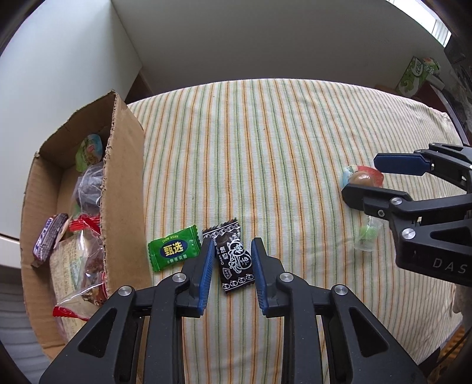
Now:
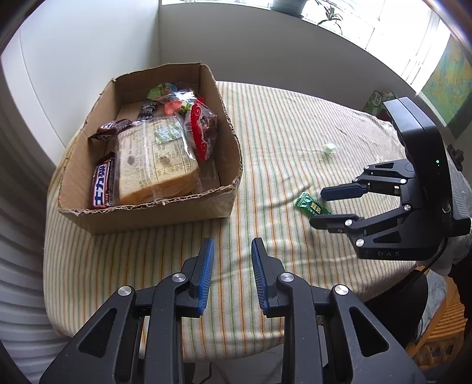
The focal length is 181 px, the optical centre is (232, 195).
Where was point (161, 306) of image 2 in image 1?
on the gripper
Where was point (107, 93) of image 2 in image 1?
[34, 180]
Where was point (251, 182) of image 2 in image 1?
[203, 334]
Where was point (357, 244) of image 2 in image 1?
moved
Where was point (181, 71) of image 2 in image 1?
[96, 112]
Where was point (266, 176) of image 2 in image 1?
[229, 324]
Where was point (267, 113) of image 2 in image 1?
[253, 155]
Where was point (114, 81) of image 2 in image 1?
[37, 157]
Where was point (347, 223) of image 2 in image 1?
moved
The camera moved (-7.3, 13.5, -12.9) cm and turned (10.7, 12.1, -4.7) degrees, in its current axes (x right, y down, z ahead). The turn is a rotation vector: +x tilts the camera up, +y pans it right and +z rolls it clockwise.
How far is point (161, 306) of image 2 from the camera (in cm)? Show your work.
In image 1: it moves with the camera, so can't triangulate
Depth: about 5.6 cm
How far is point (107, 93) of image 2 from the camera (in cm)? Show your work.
In image 1: (34, 180)
Lens distortion: too large to triangulate
Depth: about 19.7 cm
